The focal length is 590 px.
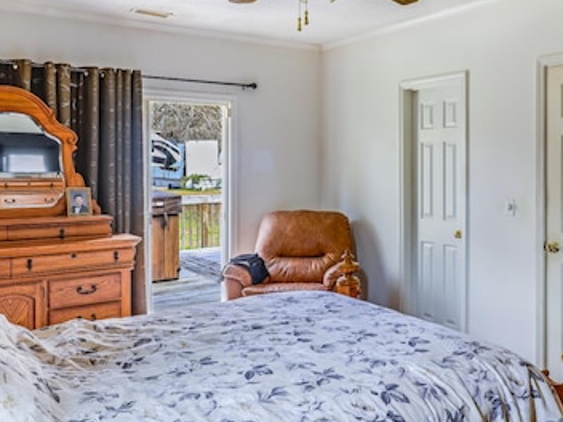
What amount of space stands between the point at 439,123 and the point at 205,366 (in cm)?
298

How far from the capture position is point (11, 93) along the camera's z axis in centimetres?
416

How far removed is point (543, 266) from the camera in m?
3.48

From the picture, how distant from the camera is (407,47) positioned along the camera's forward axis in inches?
176

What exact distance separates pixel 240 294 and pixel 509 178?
2174mm

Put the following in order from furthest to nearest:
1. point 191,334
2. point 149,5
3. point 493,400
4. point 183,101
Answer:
1. point 183,101
2. point 149,5
3. point 191,334
4. point 493,400

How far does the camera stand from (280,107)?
5334 mm

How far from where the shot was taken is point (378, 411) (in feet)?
5.54

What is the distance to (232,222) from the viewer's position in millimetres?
5194

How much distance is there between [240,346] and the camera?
222 cm

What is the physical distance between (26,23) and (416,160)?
9.81ft

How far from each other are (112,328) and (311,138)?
3.33m

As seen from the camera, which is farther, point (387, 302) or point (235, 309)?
point (387, 302)

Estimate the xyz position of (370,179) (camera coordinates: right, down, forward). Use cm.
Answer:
(76, -27, 495)

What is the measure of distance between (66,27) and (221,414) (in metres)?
3.64

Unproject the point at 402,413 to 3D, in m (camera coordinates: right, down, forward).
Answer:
(0.35, 0.58, 1.70)

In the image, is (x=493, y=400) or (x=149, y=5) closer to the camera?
(x=493, y=400)

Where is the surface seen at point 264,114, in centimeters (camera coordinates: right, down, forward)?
(-14, -86, 526)

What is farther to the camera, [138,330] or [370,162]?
[370,162]

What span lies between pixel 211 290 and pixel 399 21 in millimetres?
3132

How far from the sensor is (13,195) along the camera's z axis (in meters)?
4.32

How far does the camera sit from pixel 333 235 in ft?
16.0

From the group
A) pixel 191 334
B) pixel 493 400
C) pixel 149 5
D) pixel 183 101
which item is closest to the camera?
pixel 493 400
